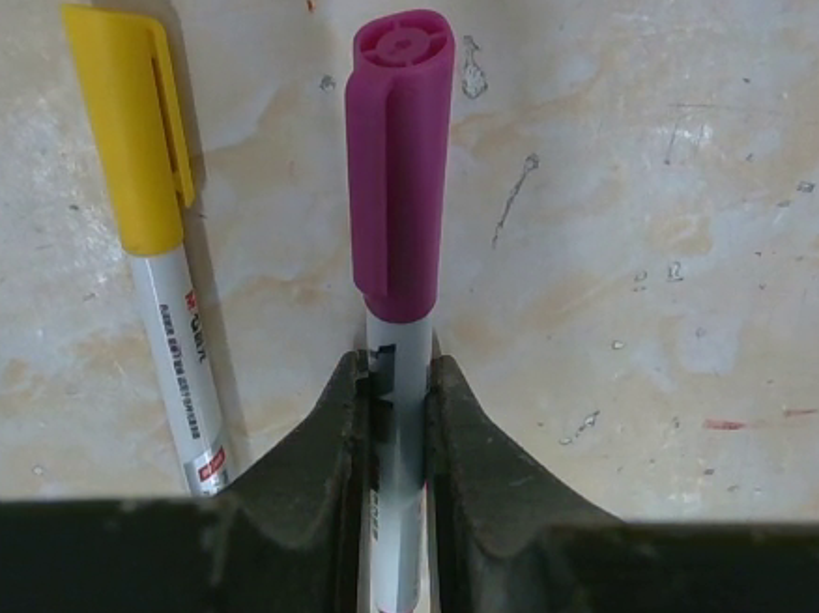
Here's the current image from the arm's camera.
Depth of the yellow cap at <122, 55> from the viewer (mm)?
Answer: 114 millimeters.
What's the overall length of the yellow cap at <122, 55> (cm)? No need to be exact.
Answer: 4 centimeters.
